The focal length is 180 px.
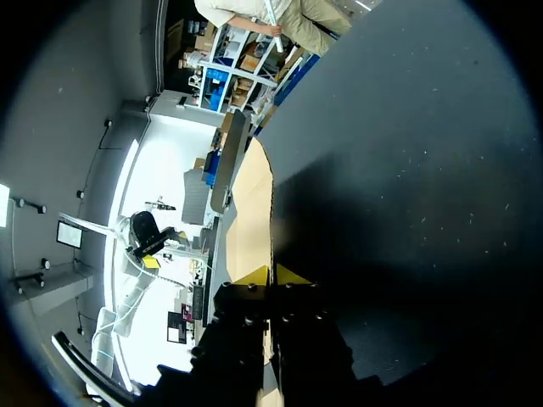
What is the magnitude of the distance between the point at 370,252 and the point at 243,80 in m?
2.986

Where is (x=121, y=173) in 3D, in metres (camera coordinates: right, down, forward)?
(-2.599, -0.523, 2.211)

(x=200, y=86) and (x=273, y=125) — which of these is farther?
(x=200, y=86)

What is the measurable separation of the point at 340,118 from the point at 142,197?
359.4 centimetres

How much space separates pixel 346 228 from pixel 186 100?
4008 millimetres

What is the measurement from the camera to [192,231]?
9.760ft

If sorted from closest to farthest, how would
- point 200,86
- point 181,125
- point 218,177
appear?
point 218,177, point 200,86, point 181,125

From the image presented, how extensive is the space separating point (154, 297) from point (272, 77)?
4.285m

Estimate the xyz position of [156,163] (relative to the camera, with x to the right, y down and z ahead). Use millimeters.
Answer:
(-2295, -799, 2907)

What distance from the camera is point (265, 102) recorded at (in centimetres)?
248.6

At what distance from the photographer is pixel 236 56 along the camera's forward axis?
1812 millimetres

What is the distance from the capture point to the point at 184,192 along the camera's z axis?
3.079 m

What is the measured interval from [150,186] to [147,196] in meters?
0.206

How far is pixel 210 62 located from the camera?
1.882 metres

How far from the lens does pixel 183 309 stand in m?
2.473

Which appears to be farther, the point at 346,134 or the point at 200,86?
the point at 200,86

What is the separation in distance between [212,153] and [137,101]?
2.552 metres

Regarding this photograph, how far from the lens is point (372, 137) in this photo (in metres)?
0.121

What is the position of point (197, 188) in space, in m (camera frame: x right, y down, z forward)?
(-1.373, -0.275, 3.015)

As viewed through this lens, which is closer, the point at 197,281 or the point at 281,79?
the point at 197,281

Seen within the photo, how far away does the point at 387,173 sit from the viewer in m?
0.106

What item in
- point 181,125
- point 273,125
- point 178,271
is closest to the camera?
point 273,125

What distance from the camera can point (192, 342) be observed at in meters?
2.255
